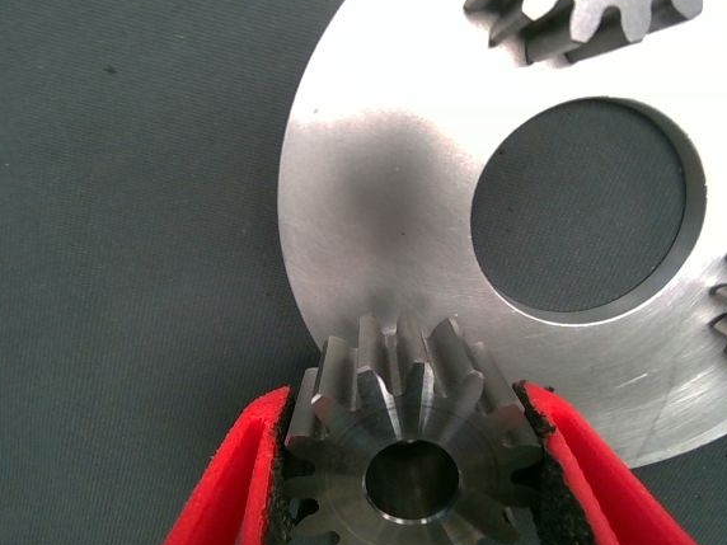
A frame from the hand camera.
As far as I can tell, the gear @ (408, 473) is 8.0 centimeters from the camera.
In camera coordinates, the plate @ (381, 200) has a depth of 10.4 centimeters.
The surface at (84, 541) is at a depth of 13.8 centimeters.
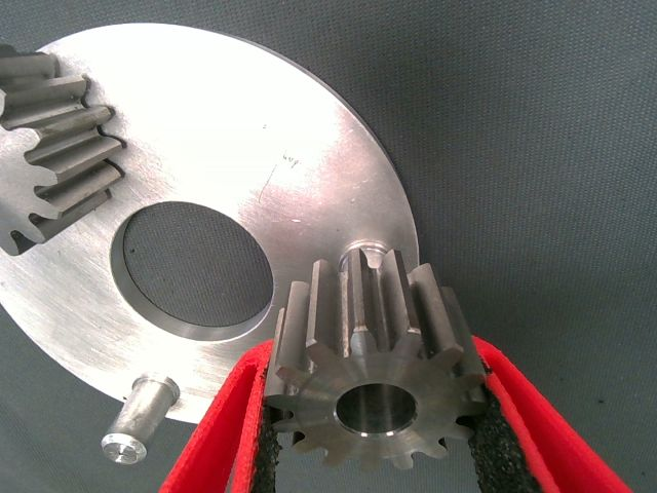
As far as I can tell, the pin @ (361, 256) is 8.5 centimeters from the camera.
In camera coordinates, the surface at (255, 153) has a depth of 9.5 centimeters.
The surface at (193, 469) is at a depth of 6.2 centimeters.
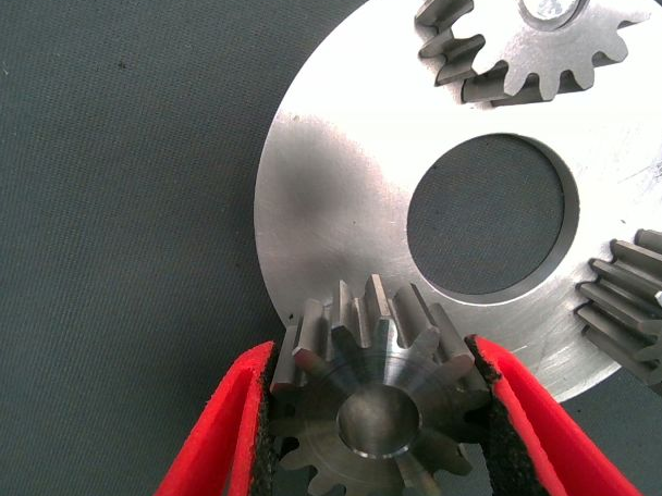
As far as I can tell, the round carrier plate @ (330, 201) is 11.2 centimeters from the camera.
In camera coordinates, the surface at (453, 420) has a depth of 7.8 centimeters.
The surface at (423, 84) is at a depth of 10.4 centimeters.
